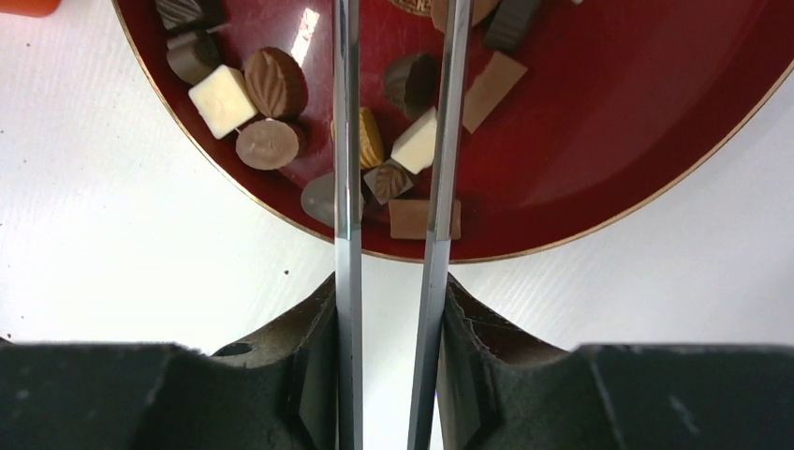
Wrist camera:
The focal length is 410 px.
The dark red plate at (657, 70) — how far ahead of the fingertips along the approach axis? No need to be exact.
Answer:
In the gripper's forward direction, the gap from the tips to the dark red plate measures 0.09 m.
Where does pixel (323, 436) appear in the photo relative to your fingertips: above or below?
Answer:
In the photo, pixel (323, 436) is below the fingertips.
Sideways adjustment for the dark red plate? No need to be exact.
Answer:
The horizontal offset in the image from the tool tip to the dark red plate is 0.12 m right.
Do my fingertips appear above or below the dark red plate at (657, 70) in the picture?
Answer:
In the picture, the fingertips are below the dark red plate at (657, 70).
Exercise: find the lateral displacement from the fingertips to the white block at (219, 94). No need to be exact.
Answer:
The horizontal offset in the image from the tool tip to the white block at (219, 94) is 0.09 m left.
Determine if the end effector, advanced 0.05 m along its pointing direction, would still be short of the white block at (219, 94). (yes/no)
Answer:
yes
